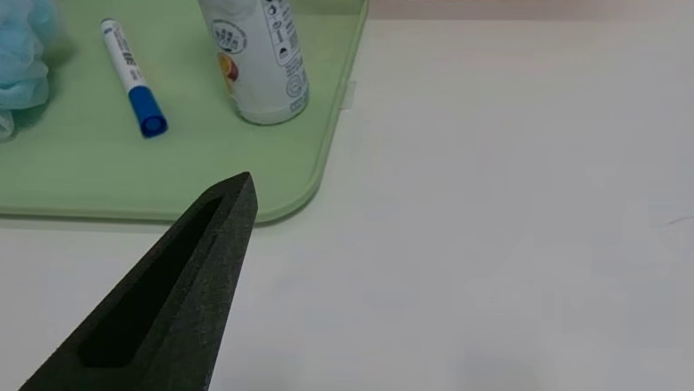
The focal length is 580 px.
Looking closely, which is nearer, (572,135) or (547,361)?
(547,361)

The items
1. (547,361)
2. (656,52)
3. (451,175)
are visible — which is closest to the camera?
(547,361)

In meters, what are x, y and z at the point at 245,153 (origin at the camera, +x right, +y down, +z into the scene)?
(-0.061, -0.025, 0.367)

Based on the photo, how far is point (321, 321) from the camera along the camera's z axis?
27.8cm

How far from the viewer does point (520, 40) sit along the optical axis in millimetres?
421

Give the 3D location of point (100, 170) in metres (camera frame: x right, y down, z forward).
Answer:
(-0.147, -0.015, 0.373)

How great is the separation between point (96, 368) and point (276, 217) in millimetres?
245

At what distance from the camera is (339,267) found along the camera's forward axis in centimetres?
29.7

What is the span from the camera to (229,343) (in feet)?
0.910

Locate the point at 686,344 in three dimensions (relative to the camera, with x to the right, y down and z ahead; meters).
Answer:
(0.152, 0.067, 0.239)

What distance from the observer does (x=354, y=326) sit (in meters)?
0.272

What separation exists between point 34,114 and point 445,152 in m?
0.280

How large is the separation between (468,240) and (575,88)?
0.152 m

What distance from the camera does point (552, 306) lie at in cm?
26.4

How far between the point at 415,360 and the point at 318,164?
0.435 ft

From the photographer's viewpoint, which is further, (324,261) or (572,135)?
(572,135)

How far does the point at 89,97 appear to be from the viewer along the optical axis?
0.429 meters

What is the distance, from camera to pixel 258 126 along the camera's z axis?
0.383m

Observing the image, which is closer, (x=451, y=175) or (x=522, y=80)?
(x=451, y=175)

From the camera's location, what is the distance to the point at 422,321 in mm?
269

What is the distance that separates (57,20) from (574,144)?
358 mm

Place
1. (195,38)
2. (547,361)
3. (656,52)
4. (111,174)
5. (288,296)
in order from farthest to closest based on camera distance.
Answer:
(195,38)
(656,52)
(111,174)
(288,296)
(547,361)
